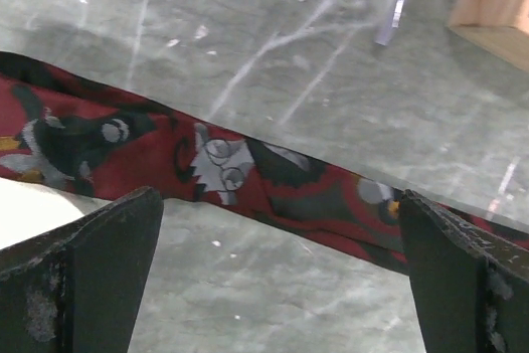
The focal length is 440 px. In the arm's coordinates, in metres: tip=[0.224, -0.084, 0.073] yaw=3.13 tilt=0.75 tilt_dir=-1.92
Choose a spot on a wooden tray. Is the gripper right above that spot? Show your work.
Wooden tray: at (493, 21)
Where the gripper would land: (244, 157)
Error right in the picture ≈ 0.103 m
Error up in the picture ≈ 0.064 m
Picture right, in the arm's axes = (cos(yaw), sin(yaw)) = (cos(3.13), sin(3.13)) = (-1.000, 0.012)
Picture up, in the arm's axes = (-sin(yaw), cos(yaw)) = (-0.012, -1.000)
Move = error right × picture right + error up × picture up = 0.103 × (-1.000, 0.012) + 0.064 × (-0.012, -1.000) = (-0.104, -0.063) m
Goal = tip + move = (0.224, -0.084) + (-0.104, -0.063) = (0.120, -0.147) m
Length of the move = √((-0.104)² + (-0.063)²) = 0.122 m
Lined up (within 0.02 m)? 0.122 ≥ 0.02, so no
